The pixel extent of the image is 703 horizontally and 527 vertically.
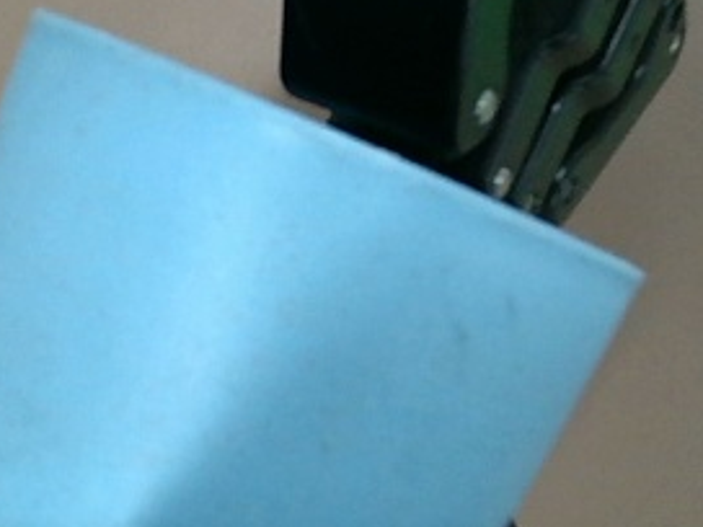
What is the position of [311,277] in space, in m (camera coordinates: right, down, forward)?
(-0.004, 0.001, 0.094)

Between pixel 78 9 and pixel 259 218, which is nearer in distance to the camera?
pixel 259 218

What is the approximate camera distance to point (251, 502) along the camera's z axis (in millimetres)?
101

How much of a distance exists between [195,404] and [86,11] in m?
0.43

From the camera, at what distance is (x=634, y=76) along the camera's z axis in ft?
0.60

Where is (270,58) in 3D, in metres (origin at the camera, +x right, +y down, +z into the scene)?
(-0.042, -0.105, 0.502)

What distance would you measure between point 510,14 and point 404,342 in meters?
0.07

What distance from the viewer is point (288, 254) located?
9.3 centimetres

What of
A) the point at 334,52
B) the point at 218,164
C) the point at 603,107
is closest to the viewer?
the point at 218,164

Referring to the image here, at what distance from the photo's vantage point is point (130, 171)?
0.304ft

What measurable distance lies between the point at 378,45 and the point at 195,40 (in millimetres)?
371

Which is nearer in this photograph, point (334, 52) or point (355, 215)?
point (355, 215)

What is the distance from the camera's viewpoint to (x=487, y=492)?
0.11 m

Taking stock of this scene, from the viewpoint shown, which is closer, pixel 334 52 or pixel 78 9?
pixel 334 52

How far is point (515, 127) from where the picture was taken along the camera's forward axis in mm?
157

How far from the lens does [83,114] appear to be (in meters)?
0.09

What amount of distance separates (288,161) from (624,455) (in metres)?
0.46

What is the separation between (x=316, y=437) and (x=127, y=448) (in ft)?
0.06

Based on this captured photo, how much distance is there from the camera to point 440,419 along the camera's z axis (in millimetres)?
105

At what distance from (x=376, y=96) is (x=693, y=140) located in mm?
419

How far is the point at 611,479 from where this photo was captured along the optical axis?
0.52m

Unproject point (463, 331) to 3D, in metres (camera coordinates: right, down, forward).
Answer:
(0.011, 0.007, 0.102)

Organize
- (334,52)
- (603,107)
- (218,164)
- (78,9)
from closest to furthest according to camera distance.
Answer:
(218,164), (334,52), (603,107), (78,9)
